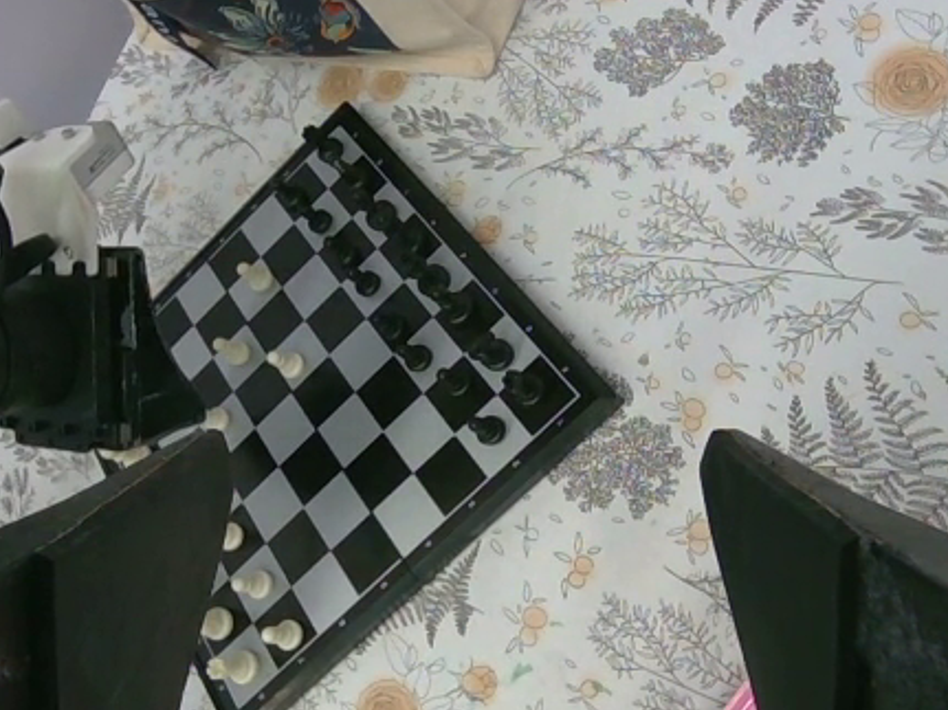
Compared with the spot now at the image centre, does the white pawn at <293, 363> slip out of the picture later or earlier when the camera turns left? later
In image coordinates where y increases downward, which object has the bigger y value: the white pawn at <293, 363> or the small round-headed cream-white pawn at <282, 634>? the small round-headed cream-white pawn
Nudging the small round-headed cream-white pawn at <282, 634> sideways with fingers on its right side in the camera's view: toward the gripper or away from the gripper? away from the gripper
